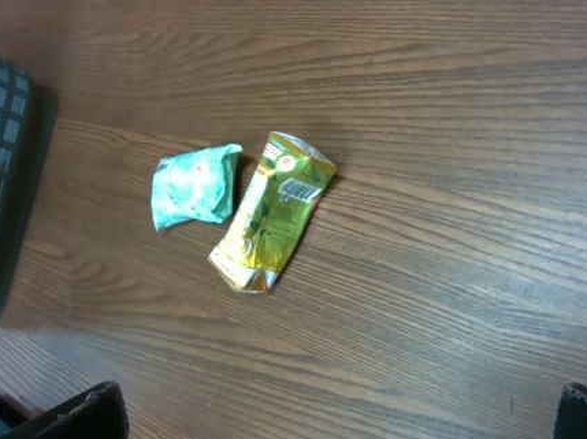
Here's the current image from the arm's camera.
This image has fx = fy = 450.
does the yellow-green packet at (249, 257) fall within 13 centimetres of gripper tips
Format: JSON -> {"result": false}
